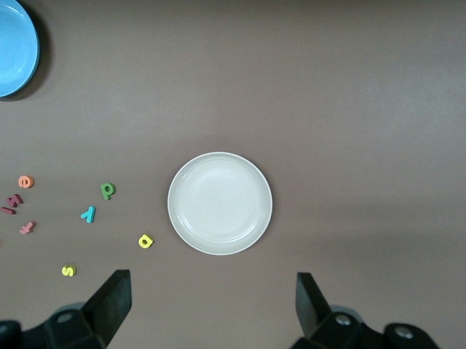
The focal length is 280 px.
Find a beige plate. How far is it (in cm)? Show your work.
Location: (220, 203)
Edge pixels: (167, 203), (272, 203)
Size in pixels = 272 - 167 = 105 px
Actual size ~ 19.9 cm
Depth = focal length * actual size / size in pixels = 280 * 19.9 / 105 = 53.1 cm
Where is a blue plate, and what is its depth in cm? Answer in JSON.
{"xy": [11, 47], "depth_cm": 55.2}
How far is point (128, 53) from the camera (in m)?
0.542
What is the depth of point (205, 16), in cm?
52.6
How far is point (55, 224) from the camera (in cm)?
58.7
